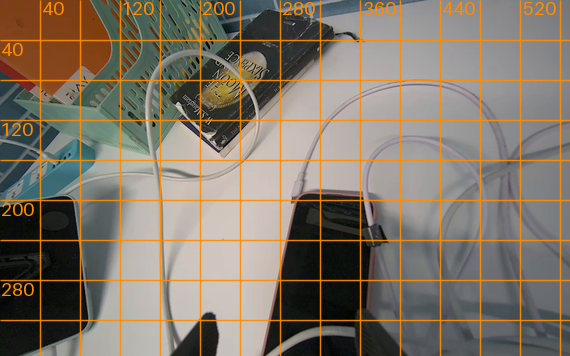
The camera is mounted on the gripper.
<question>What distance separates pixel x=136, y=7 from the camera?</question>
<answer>I'd estimate 311 millimeters.</answer>
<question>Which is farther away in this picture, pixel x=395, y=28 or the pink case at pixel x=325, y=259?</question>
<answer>That would be pixel x=395, y=28.</answer>
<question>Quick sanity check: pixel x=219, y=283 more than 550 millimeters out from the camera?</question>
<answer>No.</answer>
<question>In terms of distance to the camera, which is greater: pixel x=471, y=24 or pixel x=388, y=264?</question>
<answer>Pixel x=471, y=24.</answer>
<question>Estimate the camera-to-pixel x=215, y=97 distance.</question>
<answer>That's 333 millimeters.</answer>
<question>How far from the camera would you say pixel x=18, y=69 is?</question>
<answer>314 millimeters.</answer>
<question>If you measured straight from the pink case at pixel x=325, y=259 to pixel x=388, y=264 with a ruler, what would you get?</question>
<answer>49 millimeters</answer>
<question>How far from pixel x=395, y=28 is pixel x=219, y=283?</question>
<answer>Roughly 369 millimeters.</answer>
